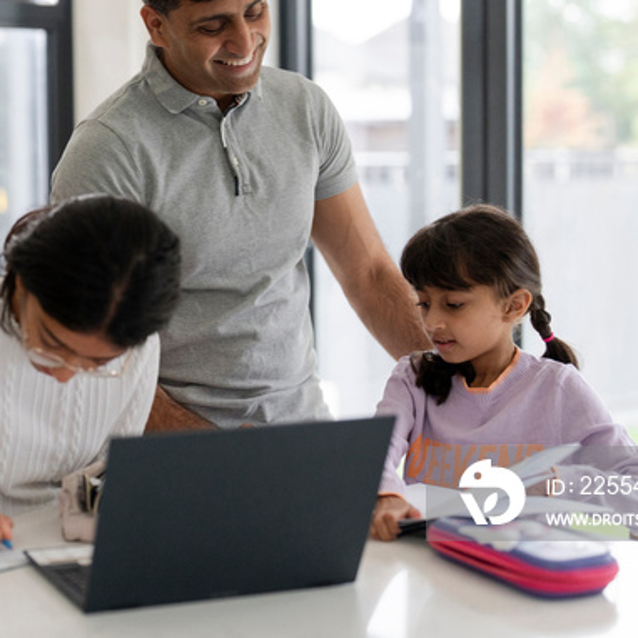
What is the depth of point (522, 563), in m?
1.448
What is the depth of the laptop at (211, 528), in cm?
136.0
